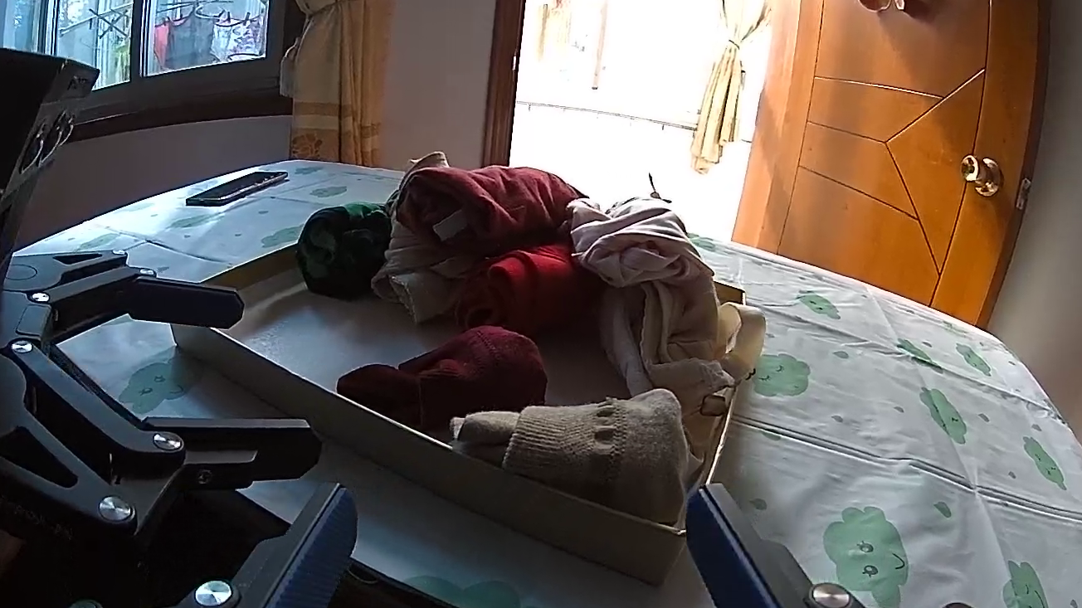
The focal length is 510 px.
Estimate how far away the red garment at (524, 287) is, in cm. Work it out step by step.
Real size ≈ 4.6 cm
Edges: (514, 252), (538, 331)
Size in the image = √((538 − 514)² + (331 − 252)²) = 83 px
Depth = focal length × real size / size in the image = 510 × 4.6 / 83 = 28.3 cm
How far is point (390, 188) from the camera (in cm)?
64.4
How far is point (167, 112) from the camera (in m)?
1.10
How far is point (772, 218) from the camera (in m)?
1.26
